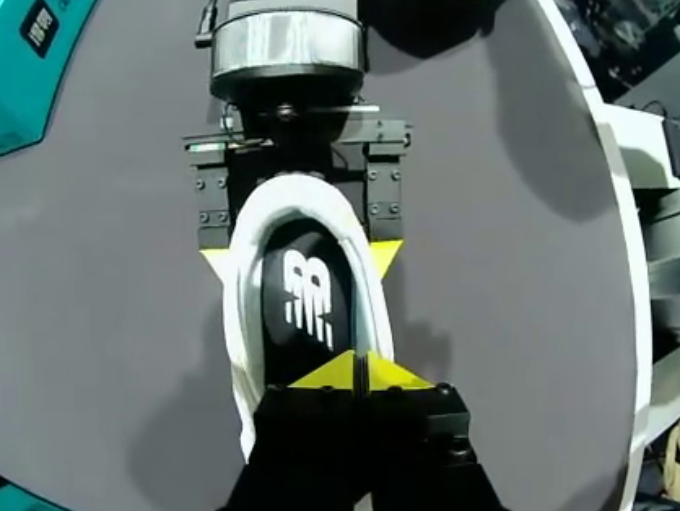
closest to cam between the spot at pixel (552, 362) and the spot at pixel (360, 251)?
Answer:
The spot at pixel (360, 251)
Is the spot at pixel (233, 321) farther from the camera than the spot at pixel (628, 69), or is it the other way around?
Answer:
The spot at pixel (628, 69)
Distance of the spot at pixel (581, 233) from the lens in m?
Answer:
0.272m
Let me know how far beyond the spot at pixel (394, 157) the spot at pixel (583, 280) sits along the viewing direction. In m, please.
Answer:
0.070m
